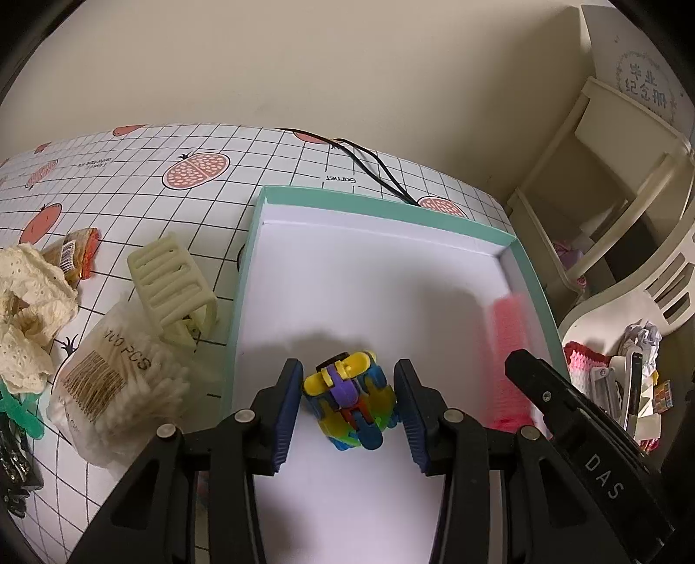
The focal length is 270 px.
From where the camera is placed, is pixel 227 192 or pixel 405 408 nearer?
pixel 405 408

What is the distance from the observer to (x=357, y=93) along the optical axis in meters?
0.288

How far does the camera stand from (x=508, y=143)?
1.034 ft

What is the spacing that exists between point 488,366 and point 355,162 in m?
0.240

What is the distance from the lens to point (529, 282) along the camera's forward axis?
0.197m

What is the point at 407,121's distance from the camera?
318 mm

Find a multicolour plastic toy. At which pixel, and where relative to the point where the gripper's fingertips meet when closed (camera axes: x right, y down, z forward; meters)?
[348, 404], offset (0.001, 0.007, -0.030)

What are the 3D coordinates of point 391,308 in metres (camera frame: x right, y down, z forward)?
(0.029, 0.006, 0.170)

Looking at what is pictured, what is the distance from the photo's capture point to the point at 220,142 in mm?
236

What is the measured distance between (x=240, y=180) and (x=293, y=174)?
0.051 m

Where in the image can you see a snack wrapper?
(74,256)

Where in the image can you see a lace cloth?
(31,300)

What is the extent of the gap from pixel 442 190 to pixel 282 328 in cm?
25.4

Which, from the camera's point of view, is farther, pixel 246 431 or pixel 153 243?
pixel 153 243

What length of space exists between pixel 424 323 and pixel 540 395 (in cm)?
8.9

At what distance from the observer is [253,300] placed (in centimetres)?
14.9

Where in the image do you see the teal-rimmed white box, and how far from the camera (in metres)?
(382, 204), 0.187 metres

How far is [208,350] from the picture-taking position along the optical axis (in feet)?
0.426

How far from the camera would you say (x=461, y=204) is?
284 millimetres

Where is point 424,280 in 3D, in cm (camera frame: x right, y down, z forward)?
(5.8, -1.4, 19.1)

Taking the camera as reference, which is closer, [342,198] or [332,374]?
[332,374]
